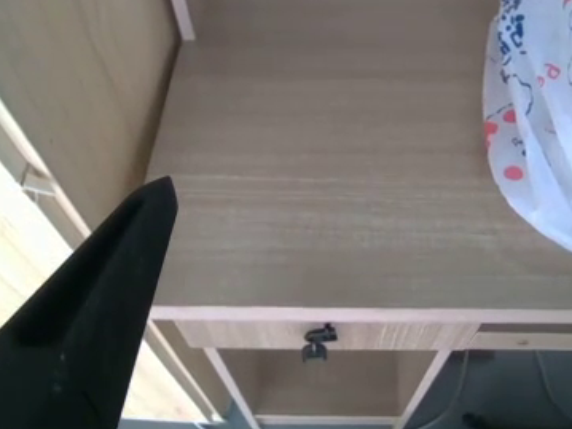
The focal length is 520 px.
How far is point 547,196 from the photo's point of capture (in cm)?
42.0

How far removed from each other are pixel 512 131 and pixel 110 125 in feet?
1.179

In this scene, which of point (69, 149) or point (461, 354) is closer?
point (69, 149)

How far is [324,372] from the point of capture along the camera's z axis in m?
1.003

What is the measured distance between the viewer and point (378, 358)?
1.013m

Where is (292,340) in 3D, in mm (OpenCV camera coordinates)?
(6, 123, 513)

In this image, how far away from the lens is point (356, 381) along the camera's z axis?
3.248 feet

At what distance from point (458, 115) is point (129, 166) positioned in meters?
0.334

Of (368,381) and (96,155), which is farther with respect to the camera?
(368,381)

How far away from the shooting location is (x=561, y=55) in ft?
1.382

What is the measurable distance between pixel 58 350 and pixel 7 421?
12 mm

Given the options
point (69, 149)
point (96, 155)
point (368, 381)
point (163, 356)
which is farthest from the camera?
point (368, 381)

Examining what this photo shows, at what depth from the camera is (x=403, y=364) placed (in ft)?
3.014

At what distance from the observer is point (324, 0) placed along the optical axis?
0.654m

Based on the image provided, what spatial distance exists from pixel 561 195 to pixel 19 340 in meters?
0.430

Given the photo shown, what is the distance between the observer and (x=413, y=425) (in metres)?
1.043

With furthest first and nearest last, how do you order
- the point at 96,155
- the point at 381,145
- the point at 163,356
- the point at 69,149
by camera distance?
the point at 163,356, the point at 381,145, the point at 96,155, the point at 69,149

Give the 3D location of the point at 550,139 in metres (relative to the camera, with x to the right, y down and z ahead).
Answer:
(0.221, -0.062, 0.427)

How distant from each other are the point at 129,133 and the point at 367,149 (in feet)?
0.751

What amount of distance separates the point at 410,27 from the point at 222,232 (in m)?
0.346

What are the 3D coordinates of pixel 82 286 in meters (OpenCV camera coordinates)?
(-0.036, 0.013, 0.096)

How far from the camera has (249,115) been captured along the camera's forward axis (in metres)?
0.547

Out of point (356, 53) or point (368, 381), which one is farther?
point (368, 381)
